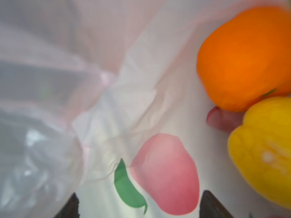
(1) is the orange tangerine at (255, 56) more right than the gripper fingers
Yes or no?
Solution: yes
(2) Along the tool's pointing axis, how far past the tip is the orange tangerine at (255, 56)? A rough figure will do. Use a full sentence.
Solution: Moving straight along its axis, the tool tip reaches the level of the orange tangerine at (255, 56) after 0.04 meters.
